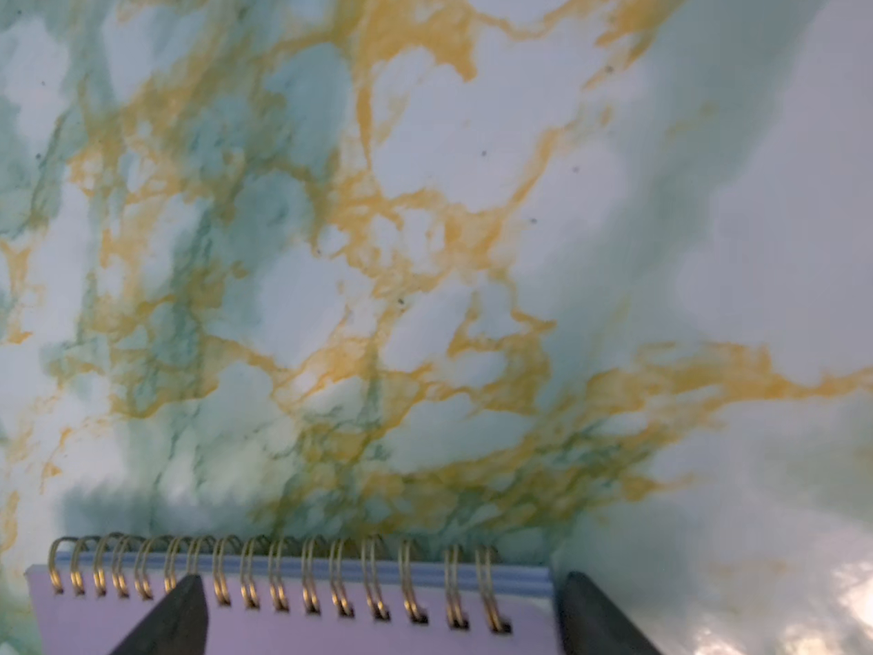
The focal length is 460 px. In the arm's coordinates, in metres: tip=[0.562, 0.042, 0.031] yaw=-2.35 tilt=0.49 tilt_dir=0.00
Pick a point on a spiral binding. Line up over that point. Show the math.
Spiral binding: pixel (277, 576)
Spot straight below the gripper: (381, 585)
Error right in the picture ≈ -0.026 m
Error up in the picture ≈ -0.003 m
Picture right, in the arm's axes = (cos(yaw), sin(yaw)) = (cos(-2.35), sin(-2.35)) = (-0.703, -0.711)
Picture up, in the arm's axes = (-sin(yaw), cos(yaw)) = (0.711, -0.703)
Move = error right * picture right + error up * picture up = -0.026 * (-0.703, -0.711) + (-0.003) * (0.711, -0.703) = (0.016, 0.021) m
Goal = tip + move = (0.562, 0.042) + (0.016, 0.021) = (0.578, 0.063) m
Distance to move = sqrt(0.016^2 + 0.021^2) = 0.026 m
Lined up already (within 0.02 m)? 0.026 >= 0.02, so no
